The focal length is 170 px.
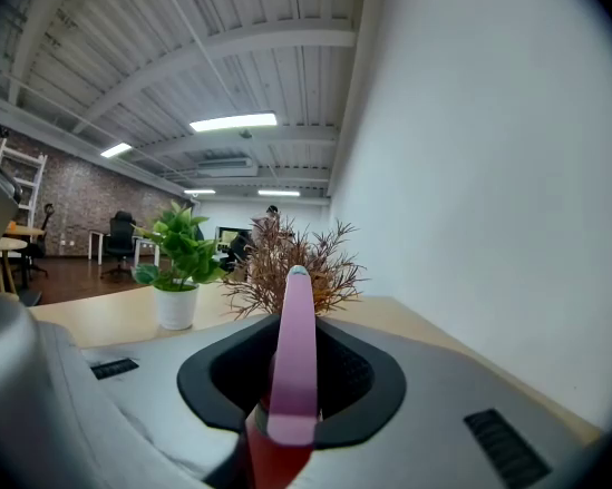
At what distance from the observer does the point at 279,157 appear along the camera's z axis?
12.848 feet

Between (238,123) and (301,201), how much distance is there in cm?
316.2

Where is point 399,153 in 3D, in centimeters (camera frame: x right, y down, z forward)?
(55.1, -51.7, 82.7)

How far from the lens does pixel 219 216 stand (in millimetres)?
4754

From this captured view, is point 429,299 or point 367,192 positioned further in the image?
point 367,192

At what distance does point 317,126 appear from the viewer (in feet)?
8.77

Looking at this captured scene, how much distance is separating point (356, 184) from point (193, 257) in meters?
2.00

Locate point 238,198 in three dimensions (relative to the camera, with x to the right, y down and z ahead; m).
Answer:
(-2.046, -1.360, 4.700)

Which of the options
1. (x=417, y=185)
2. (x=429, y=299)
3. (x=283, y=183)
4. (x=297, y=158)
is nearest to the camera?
(x=429, y=299)

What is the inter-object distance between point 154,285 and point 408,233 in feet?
3.17

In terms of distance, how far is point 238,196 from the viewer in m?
4.67

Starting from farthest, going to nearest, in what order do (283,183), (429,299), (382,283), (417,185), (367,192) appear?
(283,183), (367,192), (382,283), (417,185), (429,299)

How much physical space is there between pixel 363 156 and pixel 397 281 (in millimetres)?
1333

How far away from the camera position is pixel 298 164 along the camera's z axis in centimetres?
428.3

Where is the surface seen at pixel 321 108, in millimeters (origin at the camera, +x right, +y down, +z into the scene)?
(280, -2191, 2230)

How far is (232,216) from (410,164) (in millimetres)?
4903

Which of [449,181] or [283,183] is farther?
[283,183]

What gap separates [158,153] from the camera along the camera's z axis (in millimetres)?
2757

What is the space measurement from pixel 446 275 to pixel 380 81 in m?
1.45

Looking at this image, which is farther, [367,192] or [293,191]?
[293,191]

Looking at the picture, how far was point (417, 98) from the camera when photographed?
551mm

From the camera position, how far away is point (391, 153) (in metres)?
0.93

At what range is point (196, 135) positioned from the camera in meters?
2.70
